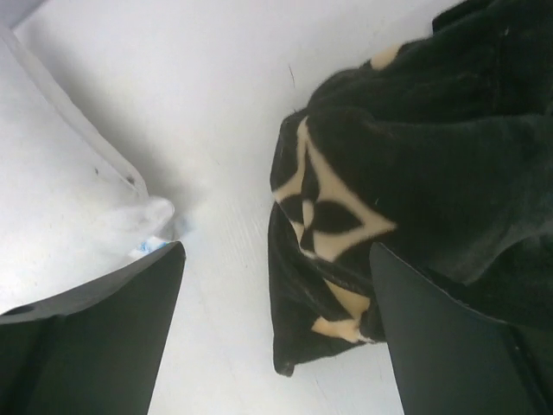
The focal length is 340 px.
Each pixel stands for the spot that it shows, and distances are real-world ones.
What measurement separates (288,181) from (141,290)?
0.694 feet

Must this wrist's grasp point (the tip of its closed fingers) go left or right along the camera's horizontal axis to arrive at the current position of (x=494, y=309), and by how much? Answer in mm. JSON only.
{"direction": "right", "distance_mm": 52}

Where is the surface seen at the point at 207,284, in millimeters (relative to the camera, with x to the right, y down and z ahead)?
(-96, 104, 461)

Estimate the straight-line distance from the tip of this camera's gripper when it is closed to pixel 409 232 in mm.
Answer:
132

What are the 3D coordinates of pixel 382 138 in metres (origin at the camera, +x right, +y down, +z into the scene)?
(0.077, -0.051, 0.251)

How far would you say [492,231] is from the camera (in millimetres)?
223

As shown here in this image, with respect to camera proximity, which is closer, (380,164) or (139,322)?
(139,322)

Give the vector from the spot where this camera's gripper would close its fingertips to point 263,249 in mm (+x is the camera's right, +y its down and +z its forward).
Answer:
(-16, 34, 270)

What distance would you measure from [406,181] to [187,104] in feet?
0.994

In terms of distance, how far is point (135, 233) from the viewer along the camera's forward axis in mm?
373

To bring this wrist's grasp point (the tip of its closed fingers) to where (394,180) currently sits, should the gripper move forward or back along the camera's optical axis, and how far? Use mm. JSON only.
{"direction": "forward", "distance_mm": 94}

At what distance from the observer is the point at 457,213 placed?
0.227 m

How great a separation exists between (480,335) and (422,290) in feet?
0.092

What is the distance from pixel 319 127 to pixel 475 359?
0.726ft

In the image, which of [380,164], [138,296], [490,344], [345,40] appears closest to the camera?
[490,344]

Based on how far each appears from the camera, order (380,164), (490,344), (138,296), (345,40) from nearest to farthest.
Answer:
1. (490,344)
2. (138,296)
3. (380,164)
4. (345,40)

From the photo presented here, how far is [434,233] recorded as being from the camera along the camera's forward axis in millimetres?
234

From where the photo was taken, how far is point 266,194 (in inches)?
15.87

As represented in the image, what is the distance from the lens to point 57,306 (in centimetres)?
7.9

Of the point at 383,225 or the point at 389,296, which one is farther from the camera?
the point at 383,225

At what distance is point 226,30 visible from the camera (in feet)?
1.307

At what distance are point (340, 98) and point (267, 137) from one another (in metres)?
0.121

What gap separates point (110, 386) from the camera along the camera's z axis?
0.087 m

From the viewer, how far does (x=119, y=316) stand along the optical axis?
0.302ft

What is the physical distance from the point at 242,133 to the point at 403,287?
32.8cm

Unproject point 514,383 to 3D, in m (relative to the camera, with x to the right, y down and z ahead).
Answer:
(0.043, 0.032, 0.061)
